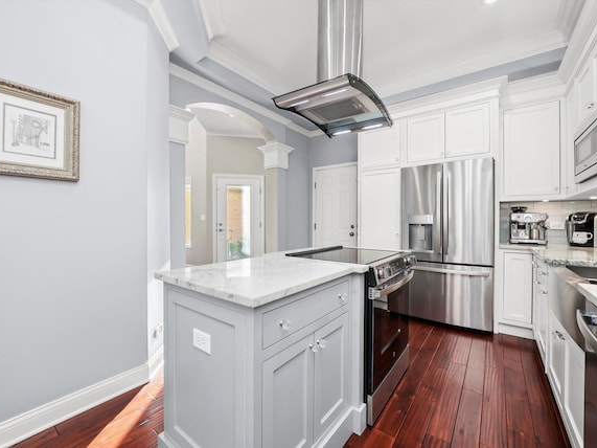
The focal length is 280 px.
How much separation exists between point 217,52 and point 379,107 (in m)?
1.99

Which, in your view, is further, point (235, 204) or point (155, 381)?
point (235, 204)

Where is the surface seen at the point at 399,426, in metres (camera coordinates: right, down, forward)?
(0.59, 1.18, 1.60)

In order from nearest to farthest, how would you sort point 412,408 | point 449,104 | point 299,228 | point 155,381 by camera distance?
1. point 412,408
2. point 155,381
3. point 449,104
4. point 299,228

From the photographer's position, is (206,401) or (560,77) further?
(560,77)

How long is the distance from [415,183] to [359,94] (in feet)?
5.89

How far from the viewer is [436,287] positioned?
10.0 ft

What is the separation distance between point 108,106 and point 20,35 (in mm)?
476

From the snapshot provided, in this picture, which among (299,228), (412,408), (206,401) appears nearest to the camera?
(206,401)

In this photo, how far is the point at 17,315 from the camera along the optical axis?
1544mm

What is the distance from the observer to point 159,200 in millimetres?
2358

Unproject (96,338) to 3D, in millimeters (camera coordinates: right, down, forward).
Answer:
(-1296, 737, 1828)

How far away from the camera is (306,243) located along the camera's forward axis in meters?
5.06

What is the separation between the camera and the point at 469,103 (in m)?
2.93

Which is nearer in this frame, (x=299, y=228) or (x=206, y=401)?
(x=206, y=401)

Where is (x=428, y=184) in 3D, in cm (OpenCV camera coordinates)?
(148, -45, 311)

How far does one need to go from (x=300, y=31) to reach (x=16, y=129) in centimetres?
236

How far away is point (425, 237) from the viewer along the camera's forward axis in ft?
10.3

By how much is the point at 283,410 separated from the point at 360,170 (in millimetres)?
3133

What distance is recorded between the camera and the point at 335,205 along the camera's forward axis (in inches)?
186

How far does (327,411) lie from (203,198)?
564cm

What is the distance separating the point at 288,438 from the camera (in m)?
1.16

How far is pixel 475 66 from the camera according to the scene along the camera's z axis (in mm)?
3011
